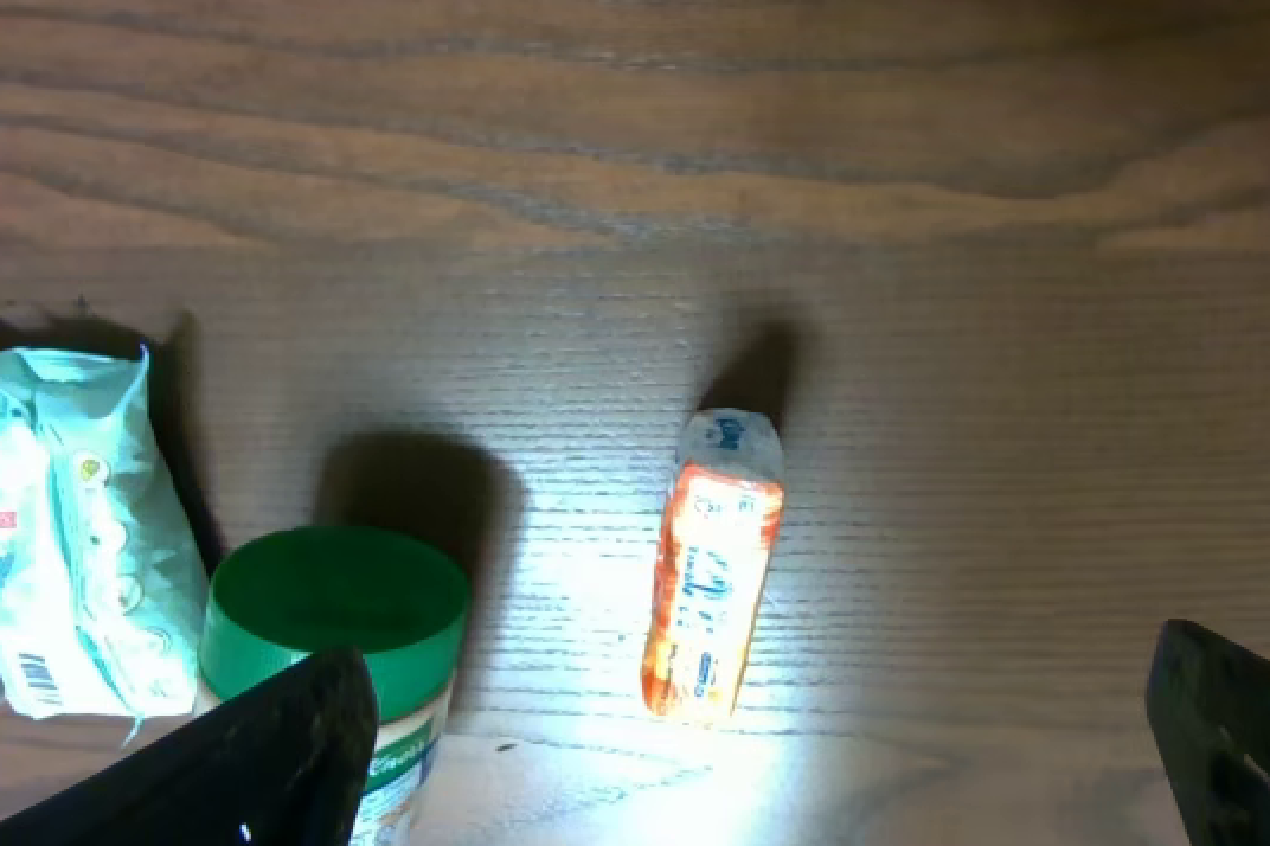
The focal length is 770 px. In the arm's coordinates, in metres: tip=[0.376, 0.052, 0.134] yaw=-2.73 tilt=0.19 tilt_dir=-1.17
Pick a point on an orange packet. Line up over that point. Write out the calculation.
Orange packet: at (721, 517)
Where the gripper would land: (744, 469)
Gap right in the image ≈ -0.005 m
Gap up in the image ≈ -0.011 m
Image right, in the arm's axes = (cos(yaw), sin(yaw)) = (cos(-2.73), sin(-2.73)) = (-0.916, -0.400)
Image up, in the arm's axes = (-sin(yaw), cos(yaw)) = (0.400, -0.916)
Move = gap right · image right + gap up · image up = -0.005 · (-0.916, -0.400) + (-0.011) · (0.400, -0.916) = (0.000, 0.012) m
New position = tip + move = (0.376, 0.052) + (0.000, 0.012) = (0.376, 0.064) m
Length of the move = √(0.000² + 0.012²) = 0.012 m
Lined up already (within 0.02 m)? 0.012 < 0.02, so yes
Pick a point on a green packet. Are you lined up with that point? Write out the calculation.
Green packet: at (95, 550)
Where the gripper would land: (744, 469)
Gap right in the image ≈ -0.185 m
Gap up in the image ≈ -0.033 m
Image right, in the arm's axes = (cos(yaw), sin(yaw)) = (cos(-2.73), sin(-2.73)) = (-0.916, -0.400)
Image up, in the arm's axes = (-sin(yaw), cos(yaw)) = (0.400, -0.916)
Move = gap right · image right + gap up · image up = -0.185 · (-0.916, -0.400) + (-0.033) · (0.400, -0.916) = (0.156, 0.104) m
New position = tip + move = (0.376, 0.052) + (0.156, 0.104) = (0.532, 0.156) m
Length of the move = √(0.156² + 0.104²) = 0.187 m
Lined up (within 0.02 m)? 0.187 ≥ 0.02, so no
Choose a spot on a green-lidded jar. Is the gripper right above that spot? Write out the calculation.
Green-lidded jar: at (316, 588)
Where the gripper would land: (744, 469)
Gap right in the image ≈ -0.116 m
Gap up in the image ≈ -0.039 m
Image right, in the arm's axes = (cos(yaw), sin(yaw)) = (cos(-2.73), sin(-2.73)) = (-0.916, -0.400)
Image up, in the arm's axes = (-sin(yaw), cos(yaw)) = (0.400, -0.916)
Move = gap right · image right + gap up · image up = -0.116 · (-0.916, -0.400) + (-0.039) · (0.400, -0.916) = (0.091, 0.082) m
New position = tip + move = (0.376, 0.052) + (0.091, 0.082) = (0.467, 0.134) m
Length of the move = √(0.091² + 0.082²) = 0.122 m
Lined up (within 0.02 m)? 0.122 ≥ 0.02, so no
